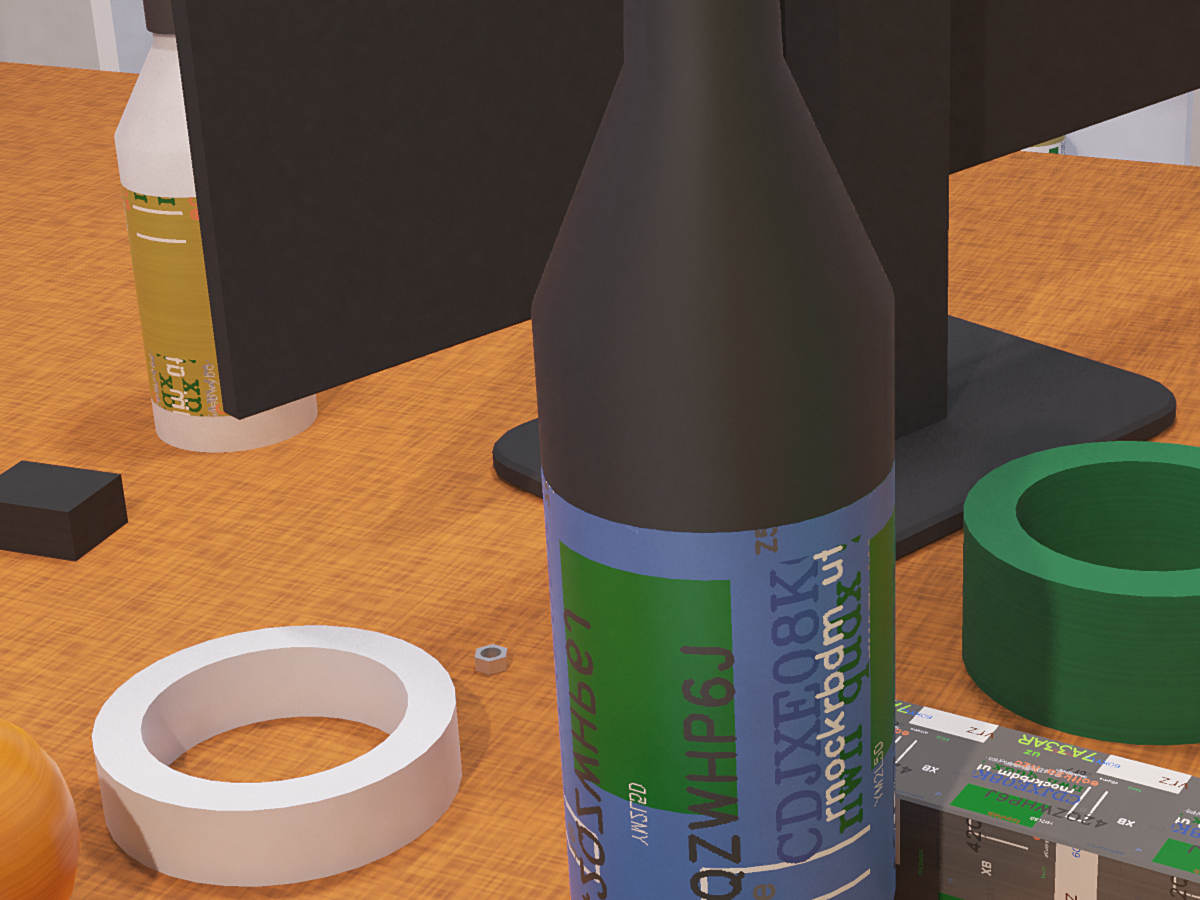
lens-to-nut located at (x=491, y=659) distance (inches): 28.5
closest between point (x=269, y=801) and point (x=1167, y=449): point (x=269, y=801)
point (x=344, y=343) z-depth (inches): 27.8
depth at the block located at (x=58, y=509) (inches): 31.9
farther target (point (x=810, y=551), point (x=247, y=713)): point (x=247, y=713)
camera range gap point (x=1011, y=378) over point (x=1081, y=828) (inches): 13.4
